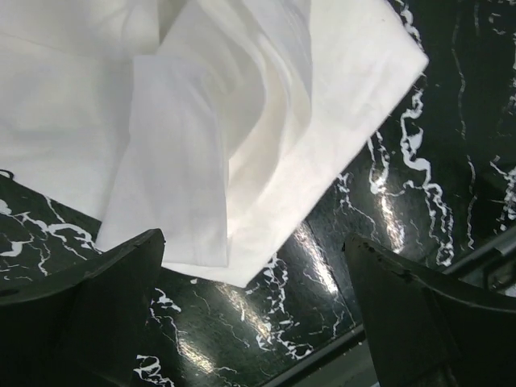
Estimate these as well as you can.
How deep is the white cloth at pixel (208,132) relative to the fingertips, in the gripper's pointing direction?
Close to 0.070 m.
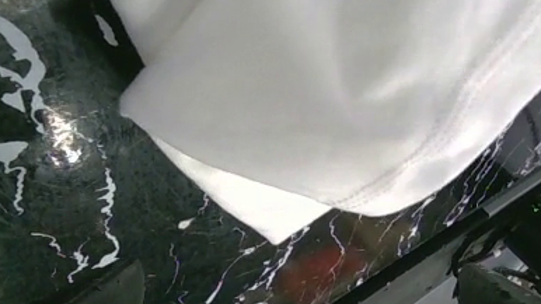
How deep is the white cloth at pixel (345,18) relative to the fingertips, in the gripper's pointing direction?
Close to 0.030 m.
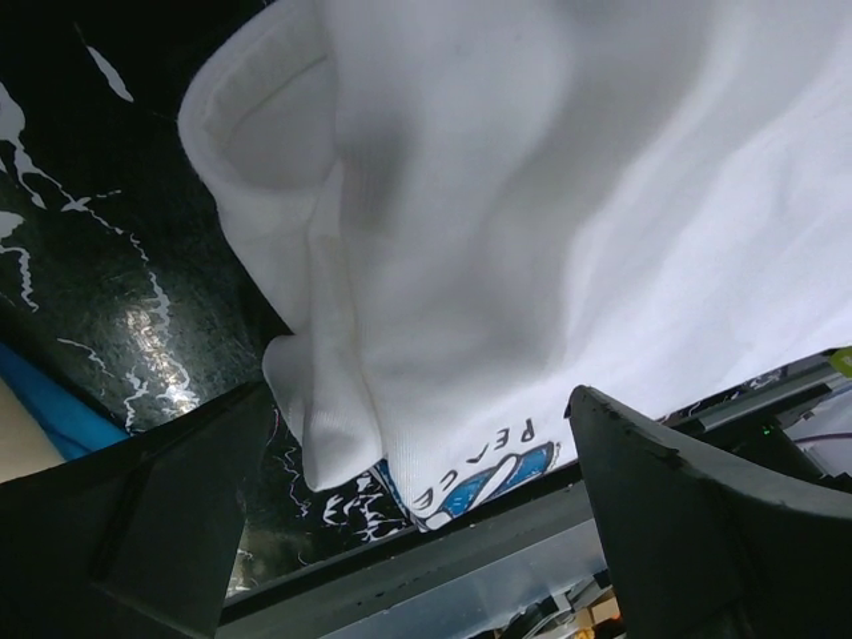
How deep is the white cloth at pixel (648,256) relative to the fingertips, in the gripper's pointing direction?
Close to 0.016 m.
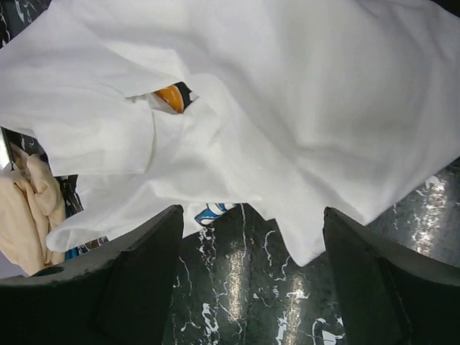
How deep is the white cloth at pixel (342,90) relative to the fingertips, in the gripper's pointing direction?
Close to 0.054 m.
